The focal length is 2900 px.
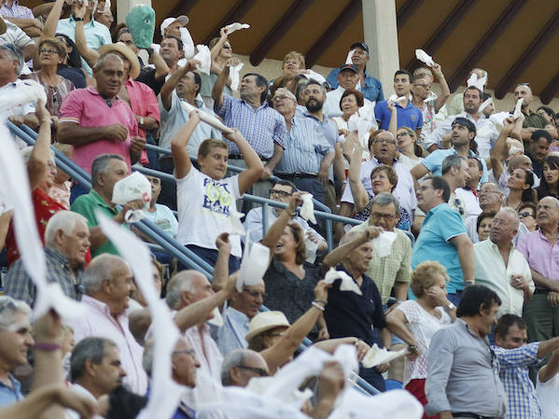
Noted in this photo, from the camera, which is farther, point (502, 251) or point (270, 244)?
point (502, 251)

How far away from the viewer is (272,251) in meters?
13.8

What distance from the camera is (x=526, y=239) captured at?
1839cm

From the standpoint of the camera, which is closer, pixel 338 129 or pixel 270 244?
pixel 270 244

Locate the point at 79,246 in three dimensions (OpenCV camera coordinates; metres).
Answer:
(-0.82, 0.15, 11.93)

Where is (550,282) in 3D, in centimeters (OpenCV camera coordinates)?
(167, 45, 1791)

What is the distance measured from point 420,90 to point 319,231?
227 inches

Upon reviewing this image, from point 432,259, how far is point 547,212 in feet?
5.72

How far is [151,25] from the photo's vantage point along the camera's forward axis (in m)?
21.6

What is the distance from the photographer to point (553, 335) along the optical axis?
1775 centimetres

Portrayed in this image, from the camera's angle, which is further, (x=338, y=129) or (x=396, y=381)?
(x=338, y=129)

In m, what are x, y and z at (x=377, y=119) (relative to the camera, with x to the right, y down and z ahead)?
(0.78, -0.71, 23.03)

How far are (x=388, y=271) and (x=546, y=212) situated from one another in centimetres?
216

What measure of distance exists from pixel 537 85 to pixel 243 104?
20878 millimetres

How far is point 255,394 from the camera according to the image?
26.8 ft

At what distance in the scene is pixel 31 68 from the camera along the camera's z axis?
1945 cm

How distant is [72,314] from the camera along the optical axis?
7.06 m

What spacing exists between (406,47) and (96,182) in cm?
2367

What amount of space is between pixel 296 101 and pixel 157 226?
599 centimetres

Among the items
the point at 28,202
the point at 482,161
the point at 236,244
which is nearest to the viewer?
the point at 28,202

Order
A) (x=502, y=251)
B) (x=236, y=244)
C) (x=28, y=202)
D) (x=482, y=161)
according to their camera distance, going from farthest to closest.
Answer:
(x=482, y=161), (x=502, y=251), (x=236, y=244), (x=28, y=202)

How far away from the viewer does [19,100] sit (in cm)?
1314

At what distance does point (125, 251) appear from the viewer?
7.05 meters
